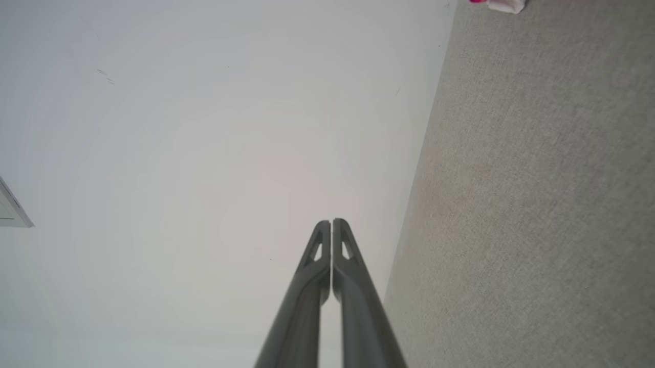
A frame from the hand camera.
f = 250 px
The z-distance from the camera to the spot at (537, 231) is 6.5 in.
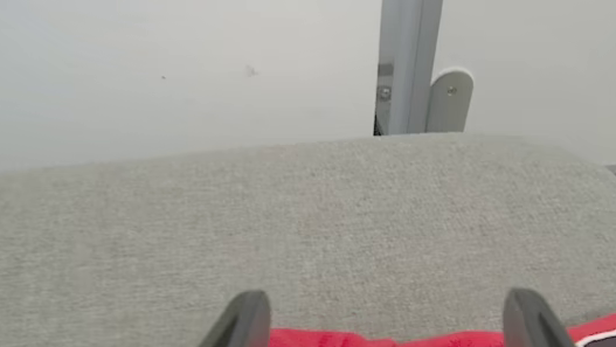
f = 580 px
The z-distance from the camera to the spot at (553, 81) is 24.2 in.
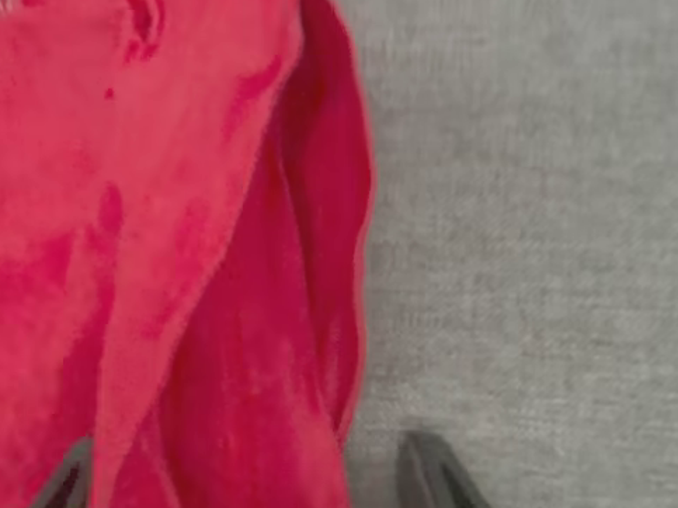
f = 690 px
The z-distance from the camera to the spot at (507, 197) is 4.8 in.
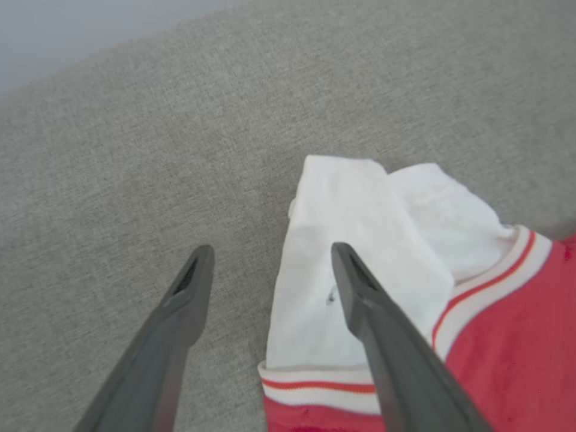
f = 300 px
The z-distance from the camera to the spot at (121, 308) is 6.2 in.
